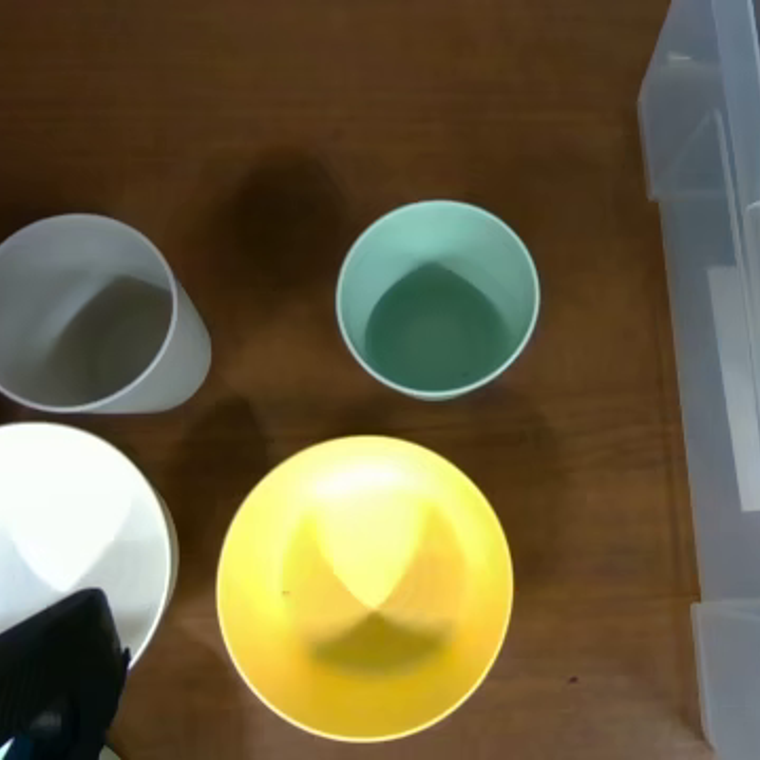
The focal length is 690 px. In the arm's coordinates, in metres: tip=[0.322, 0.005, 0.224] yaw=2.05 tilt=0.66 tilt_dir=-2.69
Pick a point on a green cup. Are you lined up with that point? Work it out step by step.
Green cup: at (440, 288)
Spot straight below the gripper: (435, 552)
Gap right in the image ≈ -0.001 m
Gap up in the image ≈ 0.127 m
Image right, in the arm's axes = (cos(yaw), sin(yaw)) = (cos(2.05), sin(2.05)) = (-0.461, 0.887)
Image up, in the arm's axes = (-sin(yaw), cos(yaw)) = (-0.887, -0.461)
Move = gap right × image right + gap up × image up = -0.001 × (-0.461, 0.887) + 0.127 × (-0.887, -0.461) = (-0.112, -0.059) m
New position = tip + move = (0.322, 0.005) + (-0.112, -0.059) = (0.210, -0.054) m
Distance to move = √((-0.112)² + (-0.059)²) = 0.127 m
Lined up (within 0.02 m)? 0.127 ≥ 0.02, so no
